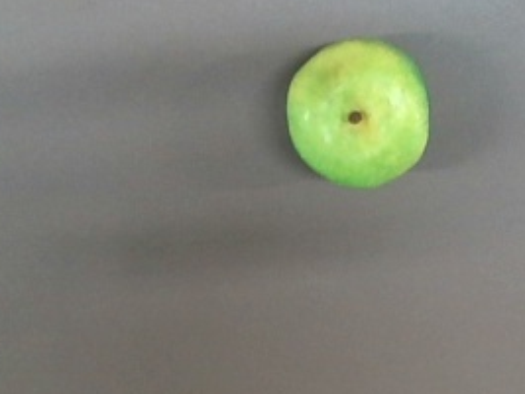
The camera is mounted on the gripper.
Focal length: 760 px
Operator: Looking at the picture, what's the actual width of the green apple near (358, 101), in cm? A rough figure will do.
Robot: 7 centimetres
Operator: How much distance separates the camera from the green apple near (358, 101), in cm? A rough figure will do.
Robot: 39 centimetres
